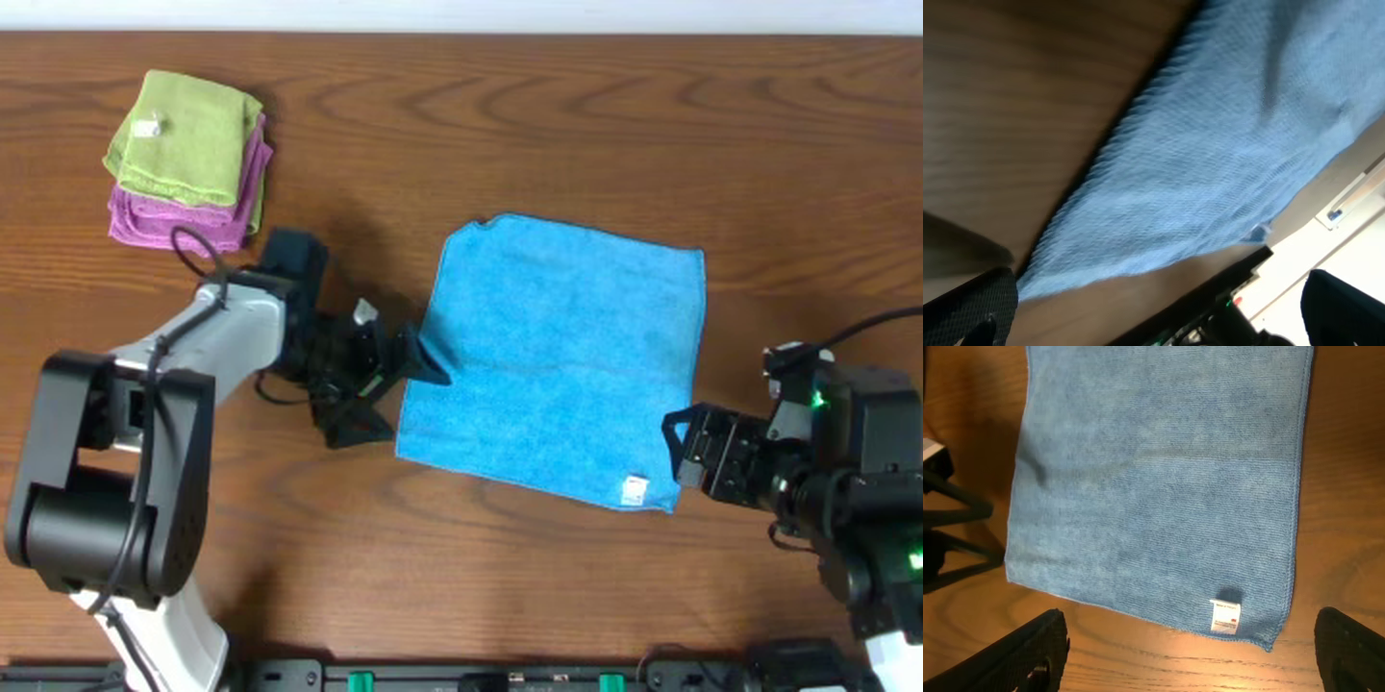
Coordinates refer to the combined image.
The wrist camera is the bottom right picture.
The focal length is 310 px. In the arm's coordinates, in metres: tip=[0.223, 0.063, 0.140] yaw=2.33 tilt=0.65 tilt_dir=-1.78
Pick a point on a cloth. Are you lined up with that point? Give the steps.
Cloth: at (1161, 480)
Going straight down, the gripper lands at: (1266, 582)
Gap right in the picture ≈ -0.090 m
Gap up in the picture ≈ 0.084 m
Picture right, in the arm's axes = (cos(yaw), sin(yaw)) = (cos(2.33), sin(2.33)) = (-0.688, 0.725)
Picture up, in the arm's axes = (-sin(yaw), cos(yaw)) = (-0.725, -0.688)
Move = gap right · picture right + gap up · picture up = -0.090 · (-0.688, 0.725) + 0.084 · (-0.725, -0.688) = (0.001, -0.123) m
New position = tip + move = (0.223, 0.063) + (0.001, -0.123) = (0.224, -0.060) m
Length of the move = √(0.001² + (-0.123)²) = 0.123 m
Lined up (within 0.02 m)? 0.123 ≥ 0.02, so no
